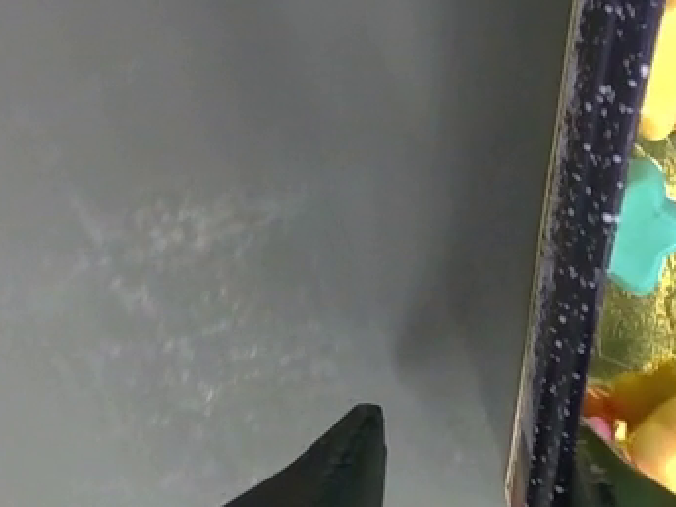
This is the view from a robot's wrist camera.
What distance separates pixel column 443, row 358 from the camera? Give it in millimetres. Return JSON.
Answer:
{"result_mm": 160}
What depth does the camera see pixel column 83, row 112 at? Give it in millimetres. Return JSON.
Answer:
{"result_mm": 156}
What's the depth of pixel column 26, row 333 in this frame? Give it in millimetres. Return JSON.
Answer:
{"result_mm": 173}
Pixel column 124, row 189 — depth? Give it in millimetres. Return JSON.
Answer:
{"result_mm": 159}
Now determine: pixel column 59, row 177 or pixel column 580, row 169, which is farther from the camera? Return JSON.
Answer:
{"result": "pixel column 59, row 177"}
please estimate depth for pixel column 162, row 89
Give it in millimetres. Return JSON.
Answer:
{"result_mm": 152}
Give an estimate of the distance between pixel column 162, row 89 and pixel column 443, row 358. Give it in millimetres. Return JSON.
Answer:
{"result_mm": 76}
